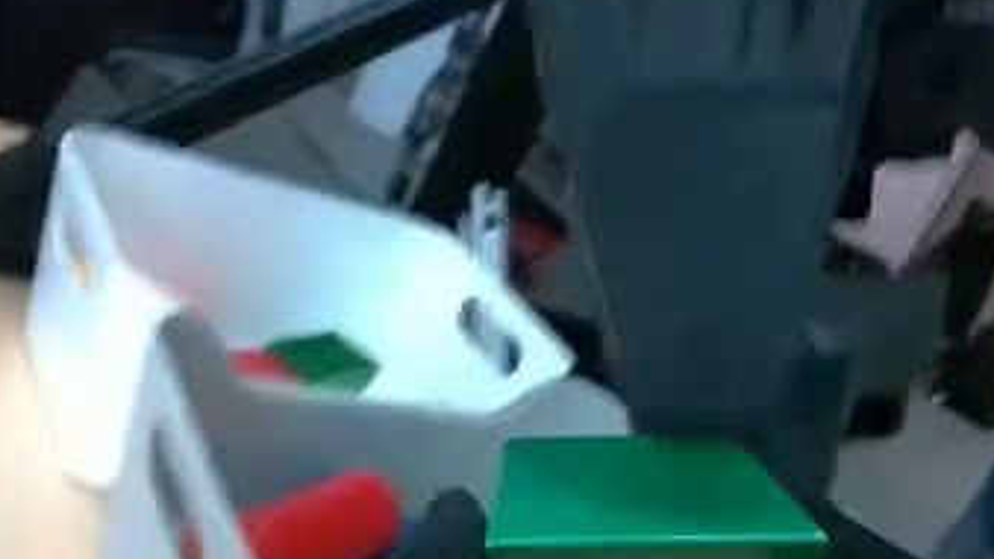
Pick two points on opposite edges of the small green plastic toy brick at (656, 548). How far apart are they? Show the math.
True size ≈ 3.2 cm
Opposite edges: (486, 548), (824, 548)
Apparent size = 824 - 486 = 338 px
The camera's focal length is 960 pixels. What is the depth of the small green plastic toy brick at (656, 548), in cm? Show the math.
Depth = focal length × true size / apparent size = 960 × 3.2 / 338 = 9.1 cm
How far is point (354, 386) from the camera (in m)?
0.433
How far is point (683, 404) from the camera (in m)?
0.095
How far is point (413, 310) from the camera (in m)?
0.482
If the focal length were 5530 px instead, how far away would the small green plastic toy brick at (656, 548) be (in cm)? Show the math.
Depth = focal length × true size / apparent size = 5530 × 3.2 / 338 = 52.4 cm
